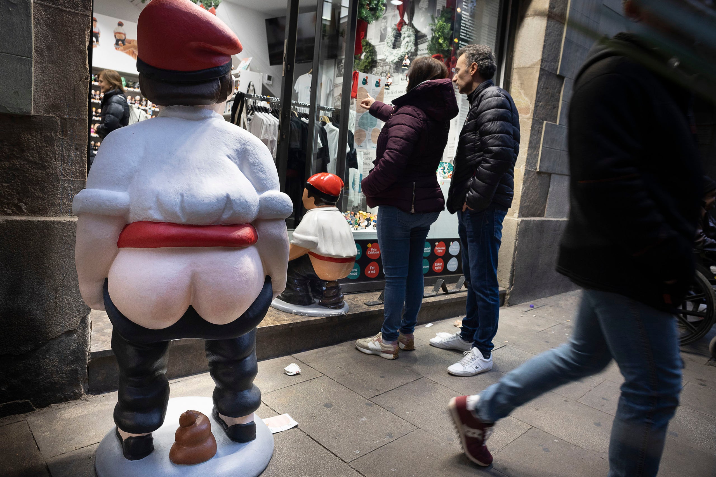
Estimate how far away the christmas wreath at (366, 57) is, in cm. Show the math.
Edge pixels: (365, 38), (365, 73)
Actual size ≈ 35.5 cm
Size in the image = 73 - 38 = 35 px
Focal length ≈ 460 px
Distance from the camera = focal length · actual size / size in the image = 460 · 35.5 / 35 = 466.6 cm
